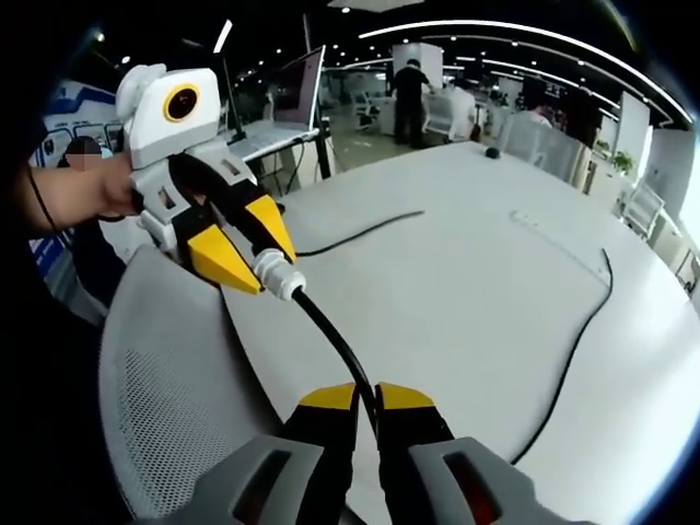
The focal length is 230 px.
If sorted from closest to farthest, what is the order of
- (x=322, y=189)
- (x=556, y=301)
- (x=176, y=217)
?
(x=176, y=217), (x=556, y=301), (x=322, y=189)

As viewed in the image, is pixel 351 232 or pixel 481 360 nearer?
pixel 481 360

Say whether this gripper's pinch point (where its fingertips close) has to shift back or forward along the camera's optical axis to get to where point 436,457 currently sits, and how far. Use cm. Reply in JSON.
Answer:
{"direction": "back", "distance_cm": 8.0}

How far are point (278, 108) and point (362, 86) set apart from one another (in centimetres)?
497.4

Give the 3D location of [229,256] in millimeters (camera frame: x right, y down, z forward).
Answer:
(-68, -8, 108)

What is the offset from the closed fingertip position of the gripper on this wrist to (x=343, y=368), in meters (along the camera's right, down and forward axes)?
(-0.021, 0.048, 0.123)

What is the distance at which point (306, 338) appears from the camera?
0.28 metres

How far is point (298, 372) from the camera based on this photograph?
0.25m

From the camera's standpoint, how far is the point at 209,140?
0.14 metres

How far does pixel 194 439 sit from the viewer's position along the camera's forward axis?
13.3 centimetres

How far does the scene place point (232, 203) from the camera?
127mm

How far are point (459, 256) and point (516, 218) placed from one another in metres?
0.23

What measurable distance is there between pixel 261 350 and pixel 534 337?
366mm

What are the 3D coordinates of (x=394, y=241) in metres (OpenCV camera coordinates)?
(0.062, -0.054, 0.401)

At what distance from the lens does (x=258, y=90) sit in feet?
11.01

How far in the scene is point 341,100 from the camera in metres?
4.19

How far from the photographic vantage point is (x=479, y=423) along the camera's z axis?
18.3 centimetres

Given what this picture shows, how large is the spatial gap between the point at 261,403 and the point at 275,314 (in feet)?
0.41

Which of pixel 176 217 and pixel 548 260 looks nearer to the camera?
pixel 176 217

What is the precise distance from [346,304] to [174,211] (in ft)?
0.80

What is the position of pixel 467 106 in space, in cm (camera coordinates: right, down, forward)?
(131.7, -201.1, 206.0)

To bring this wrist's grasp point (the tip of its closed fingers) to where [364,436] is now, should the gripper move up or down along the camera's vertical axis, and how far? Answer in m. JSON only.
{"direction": "down", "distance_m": 0.103}

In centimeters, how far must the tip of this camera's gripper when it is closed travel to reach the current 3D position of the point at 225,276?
9.7

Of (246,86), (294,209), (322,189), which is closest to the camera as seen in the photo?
(294,209)

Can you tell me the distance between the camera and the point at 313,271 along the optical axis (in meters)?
0.36

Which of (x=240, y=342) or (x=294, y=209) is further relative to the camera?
(x=294, y=209)

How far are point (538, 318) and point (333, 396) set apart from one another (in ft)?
1.07
